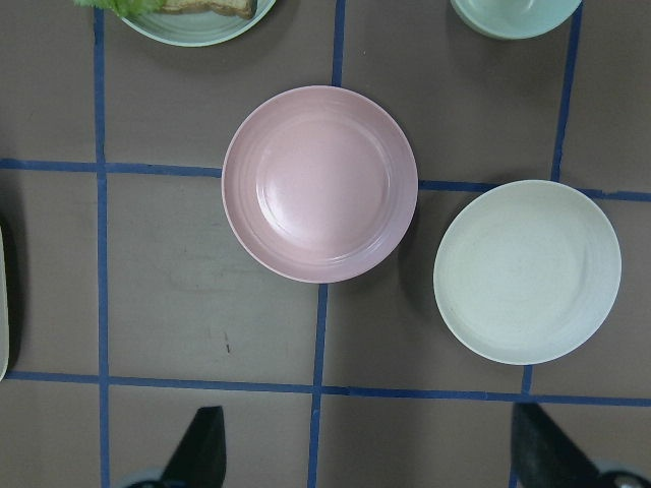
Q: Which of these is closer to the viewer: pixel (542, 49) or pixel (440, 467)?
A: pixel (542, 49)
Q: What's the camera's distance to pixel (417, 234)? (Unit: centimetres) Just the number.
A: 52.4
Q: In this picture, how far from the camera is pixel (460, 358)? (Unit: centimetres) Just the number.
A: 54.9
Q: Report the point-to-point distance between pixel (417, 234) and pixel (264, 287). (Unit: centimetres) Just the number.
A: 18.0
